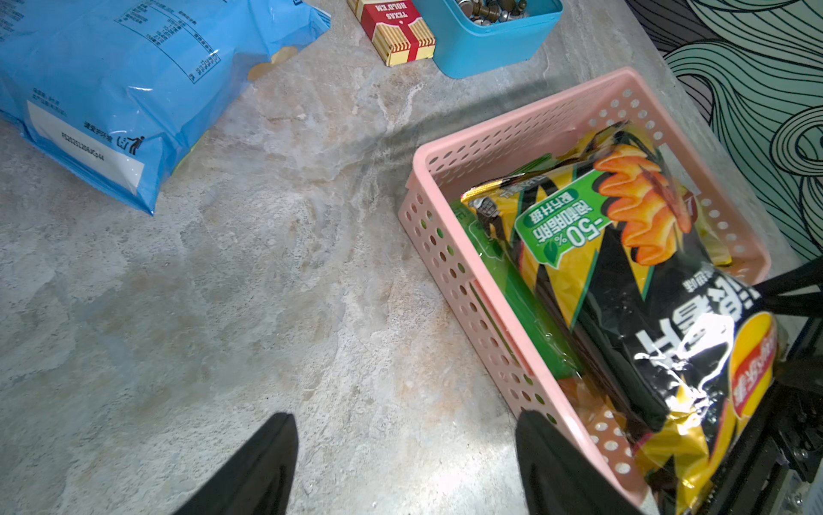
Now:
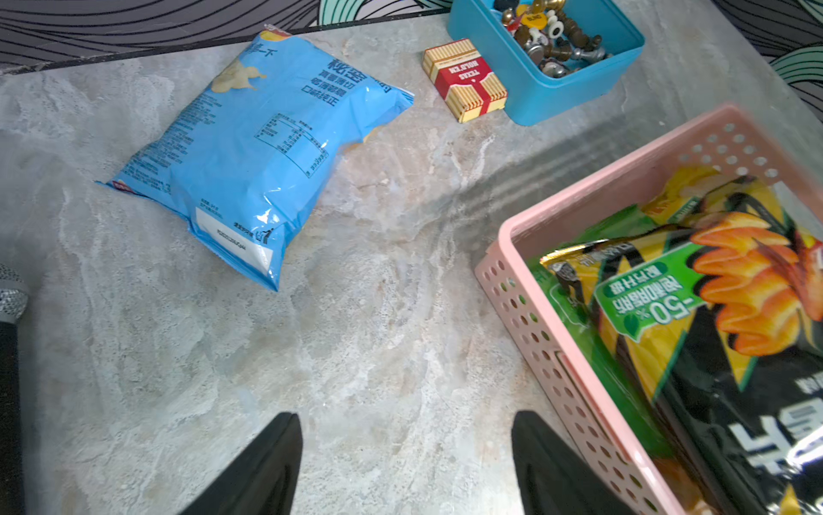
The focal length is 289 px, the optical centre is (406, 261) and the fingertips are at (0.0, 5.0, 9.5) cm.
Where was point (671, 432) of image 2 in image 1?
[584, 351]
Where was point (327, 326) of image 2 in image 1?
[227, 267]
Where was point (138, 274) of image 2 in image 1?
out of view
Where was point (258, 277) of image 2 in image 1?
[126, 198]
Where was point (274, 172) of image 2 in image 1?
[142, 65]
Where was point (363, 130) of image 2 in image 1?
[269, 45]
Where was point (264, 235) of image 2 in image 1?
[130, 143]
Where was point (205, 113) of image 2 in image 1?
out of view
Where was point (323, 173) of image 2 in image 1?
[215, 82]
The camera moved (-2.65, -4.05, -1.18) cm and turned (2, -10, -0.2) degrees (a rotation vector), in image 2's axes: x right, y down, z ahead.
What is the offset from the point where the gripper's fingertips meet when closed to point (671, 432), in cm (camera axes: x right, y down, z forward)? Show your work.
In image 1: (584, 351)
Lens distortion: small, but non-square pixels can throw off triangulation
Depth ≈ 17.9 cm
Right of the camera ≈ 16.5 cm
Down from the camera ≈ 9.9 cm
From the fingertips = (right, down, depth) - fingertips = (16.5, 9.9, 17.9) - (0.0, 5.0, 9.5) = (16.5, 4.9, 8.4) cm
Between the fingers? no
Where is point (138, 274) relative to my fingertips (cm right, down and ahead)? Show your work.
In image 1: out of view, so can't triangulate
Depth ≈ 23.6 cm
Right of the camera = (x - centre x) × depth / focal length = (138 - 406) × 23.6 / 289 = -21.9 cm
Down from the camera = (y - centre y) × depth / focal length = (274 - 261) × 23.6 / 289 = 1.1 cm
From the fingertips = (right, down, depth) - fingertips = (-21.9, 1.1, 23.6) - (0.0, 5.0, 9.5) = (-21.9, -3.9, 14.1) cm
Between the fingers? no
